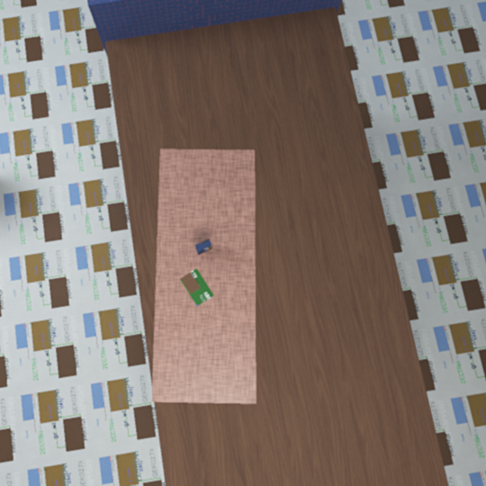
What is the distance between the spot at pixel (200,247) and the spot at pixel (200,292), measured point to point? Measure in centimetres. about 12.4 cm
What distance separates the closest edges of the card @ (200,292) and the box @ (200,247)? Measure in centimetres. about 3.6 cm
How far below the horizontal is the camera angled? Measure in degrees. about 79°
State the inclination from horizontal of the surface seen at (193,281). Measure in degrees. about 0°
